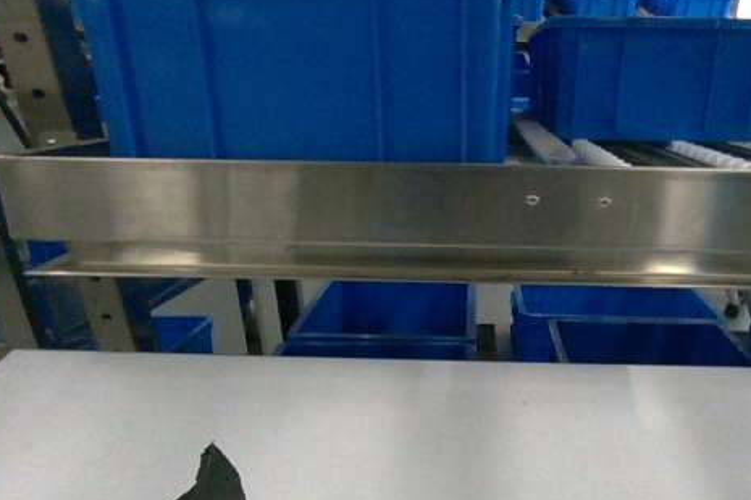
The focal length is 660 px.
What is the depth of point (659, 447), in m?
0.508
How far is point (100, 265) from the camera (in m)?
0.587
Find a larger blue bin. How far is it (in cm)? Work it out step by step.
Position in the image: (285, 52)
Edges: (90, 49), (509, 54)
Apparent size = √((509 − 90)² + (54 − 49)²) = 419 px
True size ≈ 32.7 cm
Depth = focal length × true size ÷ apparent size = 660 × 32.7 ÷ 419 = 51.5 cm
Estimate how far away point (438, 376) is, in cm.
58.4
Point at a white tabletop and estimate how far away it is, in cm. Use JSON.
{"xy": [495, 471], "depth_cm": 48.0}
